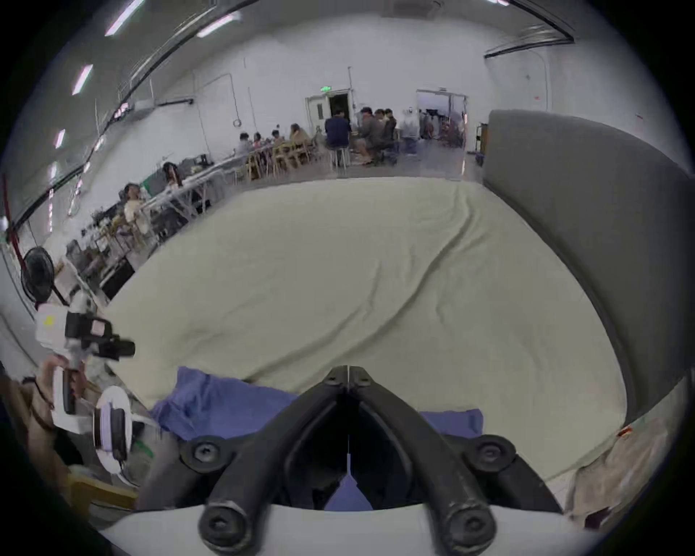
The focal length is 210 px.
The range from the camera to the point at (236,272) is 60.4 centimetres.
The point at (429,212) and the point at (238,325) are 78.2 centimetres apart.
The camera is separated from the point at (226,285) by 56.0 centimetres.
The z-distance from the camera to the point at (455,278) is 47.3 centimetres.
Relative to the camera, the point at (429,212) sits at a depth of 77.0 centimetres.
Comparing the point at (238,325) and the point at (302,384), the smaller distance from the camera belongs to the point at (302,384).
